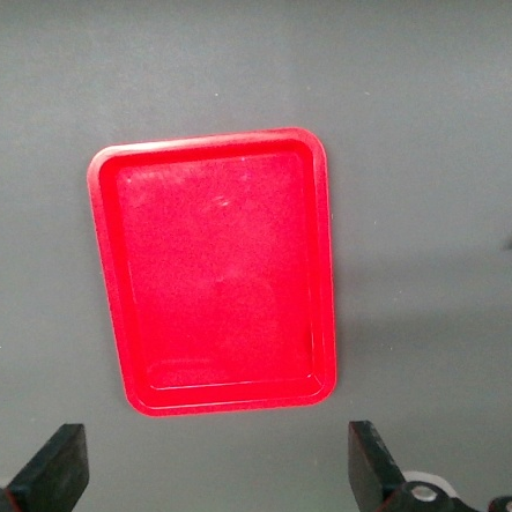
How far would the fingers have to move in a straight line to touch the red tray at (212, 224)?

39.0 cm

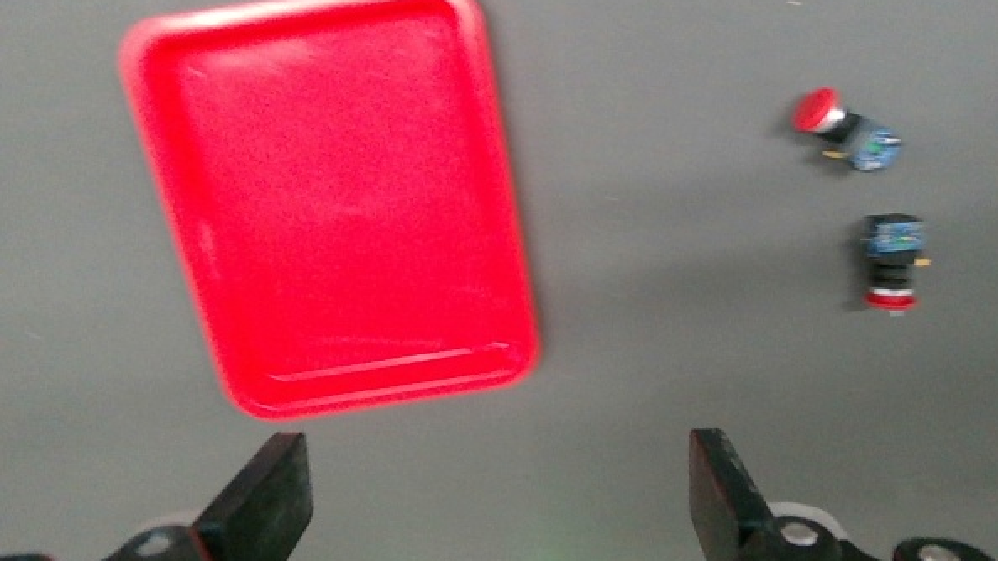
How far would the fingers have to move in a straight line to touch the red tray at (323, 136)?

41.1 cm

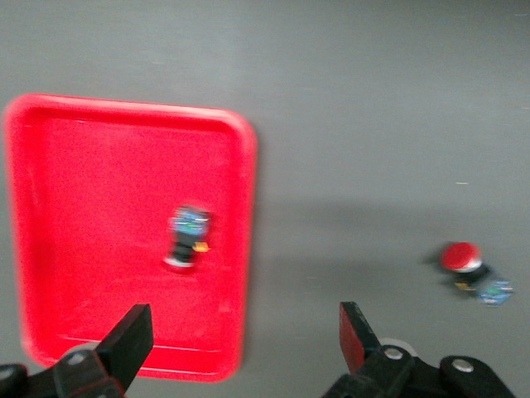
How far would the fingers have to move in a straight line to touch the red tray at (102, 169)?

29.3 cm

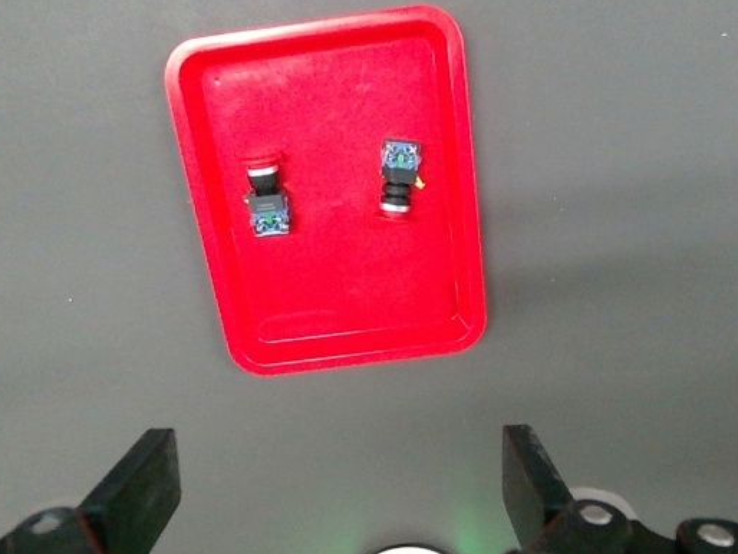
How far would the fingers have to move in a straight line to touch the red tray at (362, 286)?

41.2 cm

